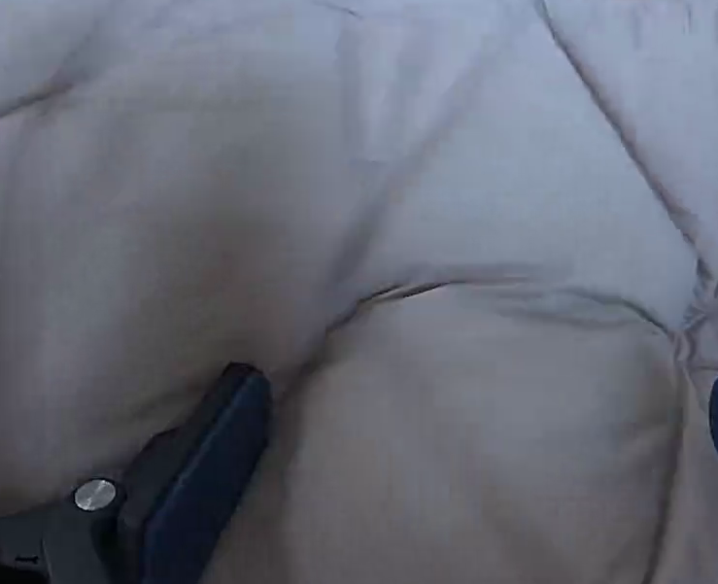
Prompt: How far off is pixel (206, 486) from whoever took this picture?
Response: ~8.7 cm.

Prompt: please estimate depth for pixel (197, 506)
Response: ~8.4 cm.

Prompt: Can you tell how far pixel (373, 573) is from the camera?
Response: ~9.1 cm.

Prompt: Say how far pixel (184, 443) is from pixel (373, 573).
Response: ~3.6 cm.

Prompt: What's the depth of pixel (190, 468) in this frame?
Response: ~8.4 cm.

